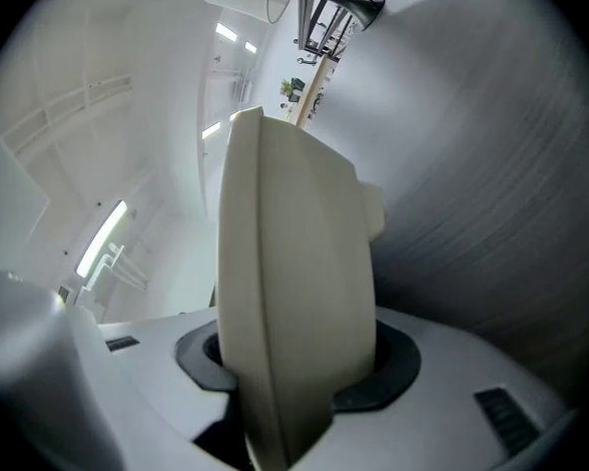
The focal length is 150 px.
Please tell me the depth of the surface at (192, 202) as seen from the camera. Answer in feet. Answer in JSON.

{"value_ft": 10.1}

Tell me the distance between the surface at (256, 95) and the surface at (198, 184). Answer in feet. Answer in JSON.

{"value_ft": 17.0}

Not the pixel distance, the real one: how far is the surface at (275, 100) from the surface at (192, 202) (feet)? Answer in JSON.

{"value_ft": 18.1}

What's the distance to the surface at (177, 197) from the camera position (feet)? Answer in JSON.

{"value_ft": 9.6}

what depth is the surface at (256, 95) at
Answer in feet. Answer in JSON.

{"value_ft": 15.4}

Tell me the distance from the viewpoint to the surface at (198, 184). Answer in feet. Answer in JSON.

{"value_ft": 8.8}

